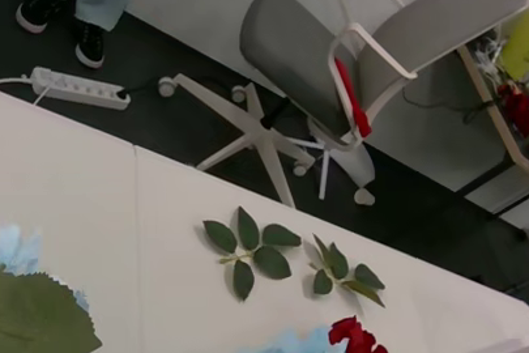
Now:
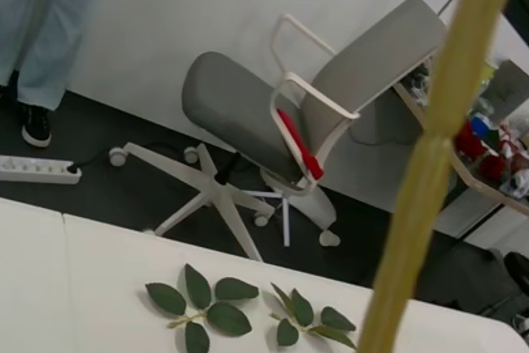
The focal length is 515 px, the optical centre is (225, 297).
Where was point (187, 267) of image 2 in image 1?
[240, 209]
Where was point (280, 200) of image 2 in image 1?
[321, 152]
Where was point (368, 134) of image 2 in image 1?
[421, 95]
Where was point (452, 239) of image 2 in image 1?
[488, 214]
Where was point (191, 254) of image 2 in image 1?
[244, 197]
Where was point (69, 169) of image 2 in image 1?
[119, 94]
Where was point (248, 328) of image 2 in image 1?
[288, 274]
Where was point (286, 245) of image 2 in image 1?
[321, 197]
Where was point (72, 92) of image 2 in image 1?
[129, 13]
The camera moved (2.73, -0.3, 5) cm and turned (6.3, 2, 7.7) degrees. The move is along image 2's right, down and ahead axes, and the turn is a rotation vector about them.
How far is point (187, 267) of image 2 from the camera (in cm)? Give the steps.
Match in image 1: (240, 209)
Lens distortion: small
With the camera's turn undone = (240, 209) rotated by (-6.3, -2, -7.7) degrees = (214, 266)
Parallax in x = 214 − 187 = 27 px
Pixels from centre = 214 − 225 = -11 px
Depth = (focal length × move right − pixels from centre × move ahead) / parallax = (515 × 2.73 − (-11) × 5) / 27 = (1405.95 − (-55)) / 27 = 1460.95 / 27 = 54.1 cm
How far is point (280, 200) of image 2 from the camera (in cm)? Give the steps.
Match in image 1: (321, 152)
Lens distortion: small
With the camera's turn undone = (321, 152) rotated by (-6.3, -2, -7.7) degrees = (284, 202)
Parallax in x = 284 − 280 = 4 px, too small to triangulate
Depth ≈ 233.0 cm
